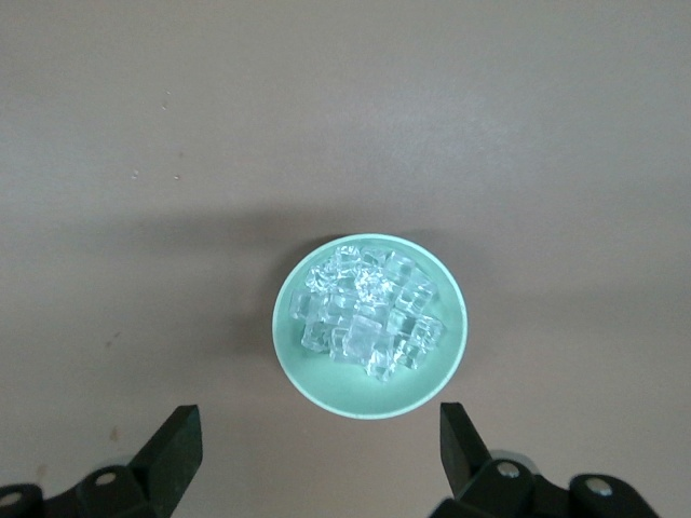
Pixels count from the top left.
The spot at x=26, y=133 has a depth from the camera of 315 mm.
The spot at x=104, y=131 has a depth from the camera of 314 mm.
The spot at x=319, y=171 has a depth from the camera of 319 mm.
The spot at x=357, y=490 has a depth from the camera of 372 mm.
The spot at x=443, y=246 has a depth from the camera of 329 mm.
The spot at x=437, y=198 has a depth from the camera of 322 mm.
